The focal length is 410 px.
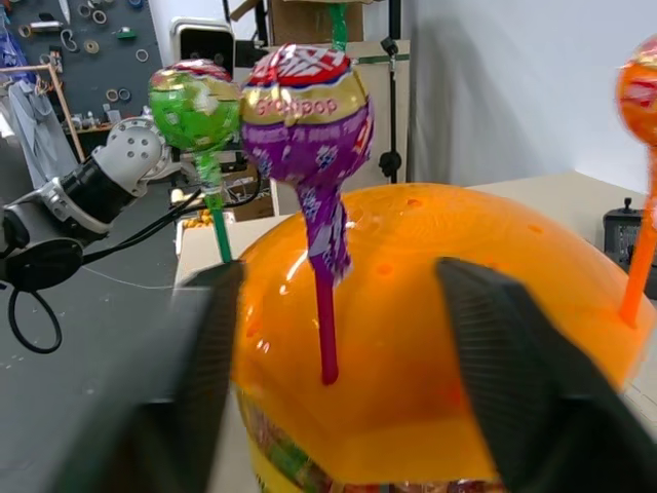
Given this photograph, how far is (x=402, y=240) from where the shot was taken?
0.13 metres

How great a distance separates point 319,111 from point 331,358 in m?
0.06

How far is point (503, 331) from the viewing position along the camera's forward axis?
0.07 metres

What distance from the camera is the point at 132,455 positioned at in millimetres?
54

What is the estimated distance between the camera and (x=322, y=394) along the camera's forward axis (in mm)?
104

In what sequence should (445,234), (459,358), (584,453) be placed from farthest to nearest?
(445,234), (459,358), (584,453)

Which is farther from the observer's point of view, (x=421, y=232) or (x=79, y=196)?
(x=79, y=196)

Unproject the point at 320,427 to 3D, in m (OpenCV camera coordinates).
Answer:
(0.000, 0.047, 0.103)

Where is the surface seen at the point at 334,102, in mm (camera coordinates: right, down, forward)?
(3, -29, 84)

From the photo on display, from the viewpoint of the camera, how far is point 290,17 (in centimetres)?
101.5

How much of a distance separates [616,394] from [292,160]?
71 mm

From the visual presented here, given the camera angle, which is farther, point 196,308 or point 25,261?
point 25,261

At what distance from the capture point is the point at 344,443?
0.10 metres

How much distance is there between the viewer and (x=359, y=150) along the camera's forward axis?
8.7 cm

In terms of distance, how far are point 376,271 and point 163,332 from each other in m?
0.06

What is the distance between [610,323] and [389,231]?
0.07 meters

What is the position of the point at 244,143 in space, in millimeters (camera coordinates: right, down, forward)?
(-16, -22, 87)

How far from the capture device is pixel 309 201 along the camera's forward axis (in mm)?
90

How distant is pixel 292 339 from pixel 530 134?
0.98 m

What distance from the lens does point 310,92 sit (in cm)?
8.4

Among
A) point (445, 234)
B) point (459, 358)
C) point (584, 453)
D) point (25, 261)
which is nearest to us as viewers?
point (584, 453)

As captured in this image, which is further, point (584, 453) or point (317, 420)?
point (317, 420)

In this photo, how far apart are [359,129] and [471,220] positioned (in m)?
0.07
